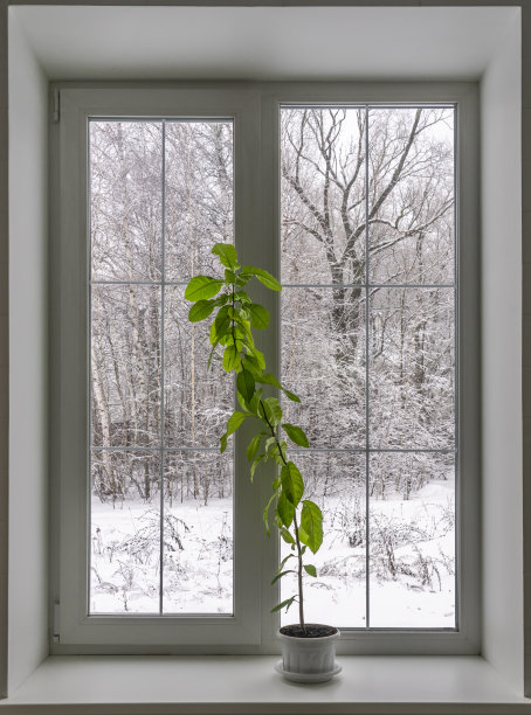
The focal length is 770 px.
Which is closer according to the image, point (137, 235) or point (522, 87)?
point (522, 87)

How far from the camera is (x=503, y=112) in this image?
187cm

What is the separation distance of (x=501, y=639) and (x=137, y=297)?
1270 millimetres

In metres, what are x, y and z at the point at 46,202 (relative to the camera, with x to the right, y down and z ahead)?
(-0.58, -0.41, 2.05)

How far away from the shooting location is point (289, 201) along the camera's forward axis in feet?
6.88

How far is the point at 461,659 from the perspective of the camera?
203 cm

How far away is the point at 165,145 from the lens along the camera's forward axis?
209cm

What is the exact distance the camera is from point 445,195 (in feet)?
6.91

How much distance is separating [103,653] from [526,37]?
1839 millimetres

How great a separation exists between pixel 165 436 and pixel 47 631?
59 centimetres

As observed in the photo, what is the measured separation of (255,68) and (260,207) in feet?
1.16

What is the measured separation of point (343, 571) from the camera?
2068 mm

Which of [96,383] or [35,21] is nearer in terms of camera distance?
[35,21]

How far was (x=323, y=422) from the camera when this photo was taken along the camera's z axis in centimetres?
208

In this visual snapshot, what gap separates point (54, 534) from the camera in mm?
2064

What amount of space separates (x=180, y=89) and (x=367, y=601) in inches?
57.4

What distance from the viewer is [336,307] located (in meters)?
2.09

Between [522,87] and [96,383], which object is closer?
[522,87]

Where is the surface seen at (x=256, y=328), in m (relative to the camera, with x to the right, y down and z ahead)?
(-0.02, -0.07, 1.87)

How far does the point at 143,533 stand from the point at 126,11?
1292mm

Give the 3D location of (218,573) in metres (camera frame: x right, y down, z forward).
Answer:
(-0.13, 0.58, 2.07)
